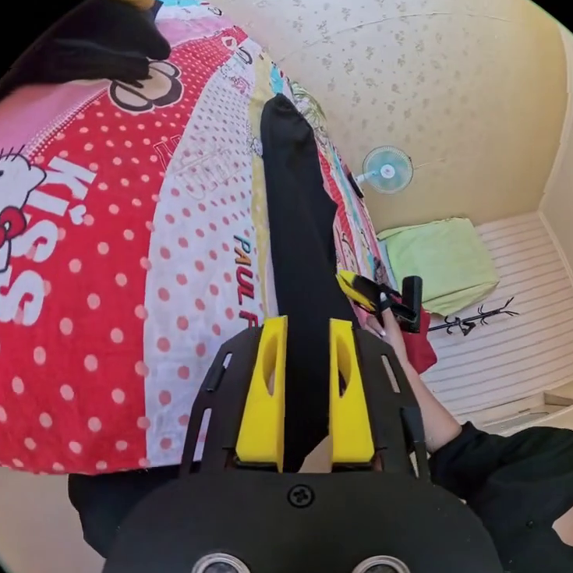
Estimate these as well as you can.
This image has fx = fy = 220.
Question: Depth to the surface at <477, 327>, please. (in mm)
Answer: About 2058 millimeters.

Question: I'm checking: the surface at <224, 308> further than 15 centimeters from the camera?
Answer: Yes.

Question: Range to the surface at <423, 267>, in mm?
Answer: About 2308 millimeters.

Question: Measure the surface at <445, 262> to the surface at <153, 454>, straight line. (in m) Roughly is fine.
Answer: About 2.92 meters.

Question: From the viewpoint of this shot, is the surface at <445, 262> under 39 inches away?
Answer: No.

